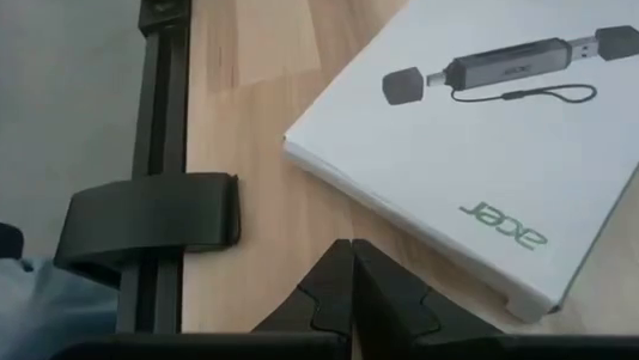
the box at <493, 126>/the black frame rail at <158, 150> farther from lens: The black frame rail.
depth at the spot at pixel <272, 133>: 14.0 centimeters.
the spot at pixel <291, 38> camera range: 16.0 centimeters.
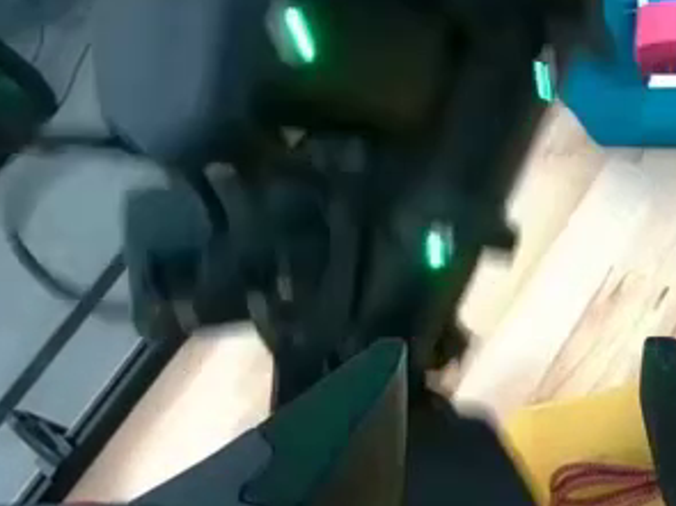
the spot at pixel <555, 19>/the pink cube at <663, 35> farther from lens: The pink cube at <663, 35>.
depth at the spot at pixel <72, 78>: 288.8 centimeters.
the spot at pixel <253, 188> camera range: 20.0 centimeters.
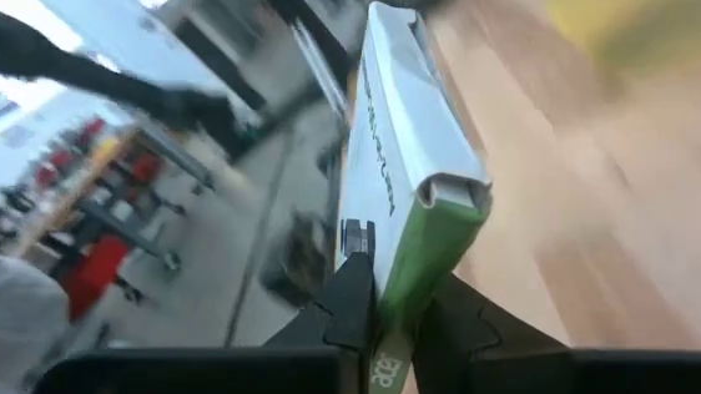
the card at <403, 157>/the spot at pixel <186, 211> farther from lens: The spot at pixel <186, 211>.
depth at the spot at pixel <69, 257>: 272.7 centimeters.
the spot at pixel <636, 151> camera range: 20.9 centimeters.
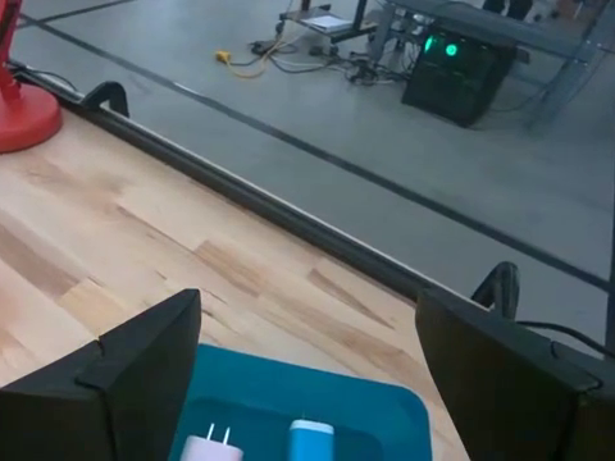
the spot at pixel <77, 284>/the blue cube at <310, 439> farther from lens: The spot at pixel <77, 284>.
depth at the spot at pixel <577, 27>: 252.3 centimeters.
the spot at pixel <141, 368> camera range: 6.8 centimeters.
